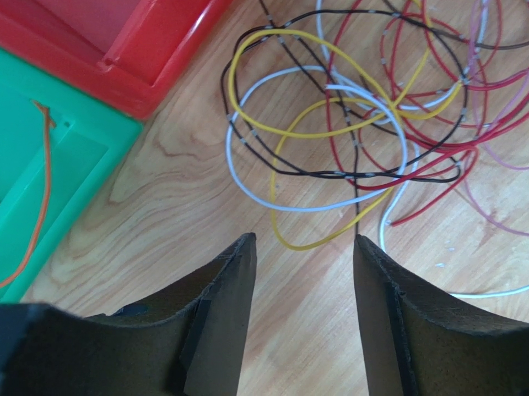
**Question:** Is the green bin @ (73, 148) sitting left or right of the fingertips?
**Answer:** Left.

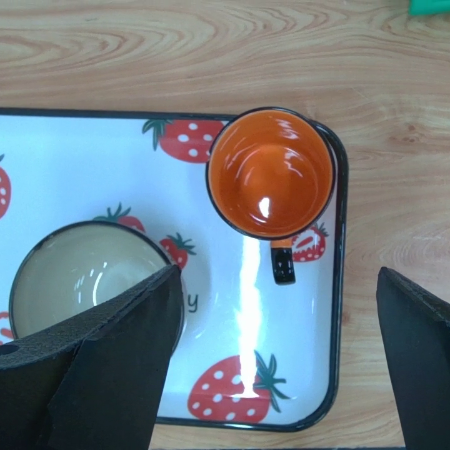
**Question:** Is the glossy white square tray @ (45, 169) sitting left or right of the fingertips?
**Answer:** Left.

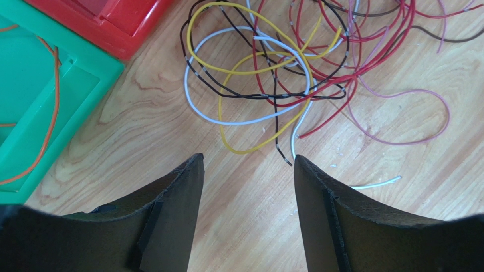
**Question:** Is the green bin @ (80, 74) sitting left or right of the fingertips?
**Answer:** Left.

